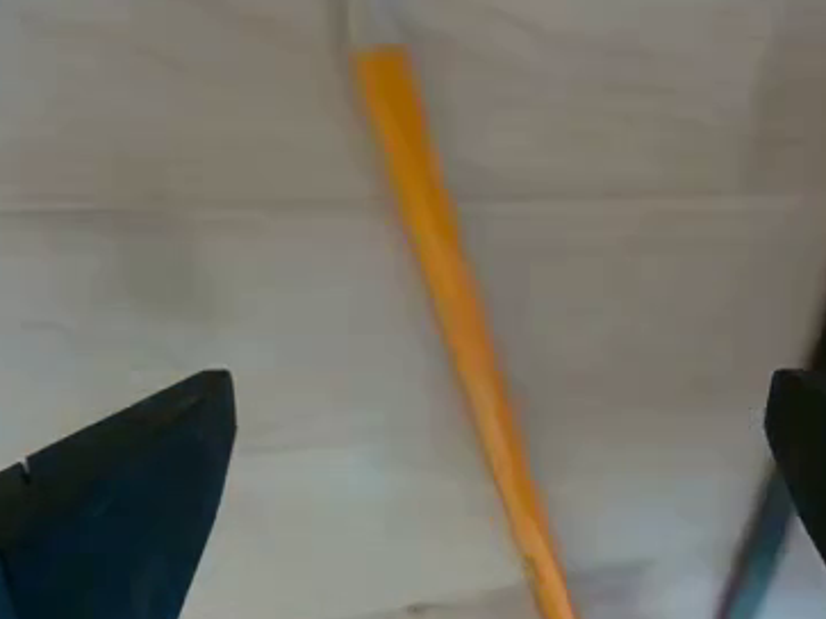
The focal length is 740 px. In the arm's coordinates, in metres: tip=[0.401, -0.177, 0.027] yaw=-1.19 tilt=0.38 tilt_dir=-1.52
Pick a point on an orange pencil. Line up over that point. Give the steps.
Orange pencil: at (444, 294)
Going straight down, the gripper lands at: (423, 313)
Gap right in the image ~ 0.003 m
Gap up in the image ~ 0.004 m
Image right, in the arm's axes = (cos(yaw), sin(yaw)) = (cos(-1.19), sin(-1.19)) = (0.372, -0.928)
Image up, in the arm's axes = (-sin(yaw), cos(yaw)) = (0.928, 0.372)
Move = gap right * image right + gap up * image up = 0.003 * (0.372, -0.928) + 0.004 * (0.928, 0.372) = (0.005, -0.001) m
Goal = tip + move = (0.401, -0.177) + (0.005, -0.001) = (0.406, -0.178) m
Distance to move = sqrt(0.005**2 + (-0.001)**2) = 0.005 m
Lined up before the move (within 0.02 m)? 0.005 < 0.02, so yes
